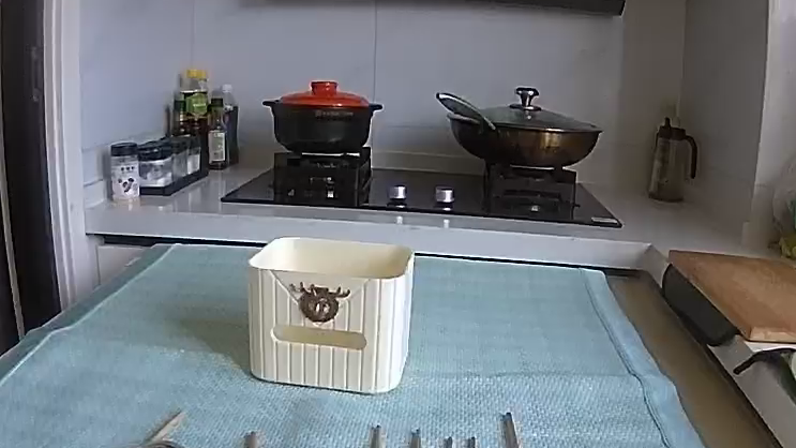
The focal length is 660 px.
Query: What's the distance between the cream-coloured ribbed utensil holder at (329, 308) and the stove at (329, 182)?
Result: 28.9 inches
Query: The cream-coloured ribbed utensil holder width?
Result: 6.5 inches
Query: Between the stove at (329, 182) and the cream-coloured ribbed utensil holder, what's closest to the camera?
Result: the cream-coloured ribbed utensil holder
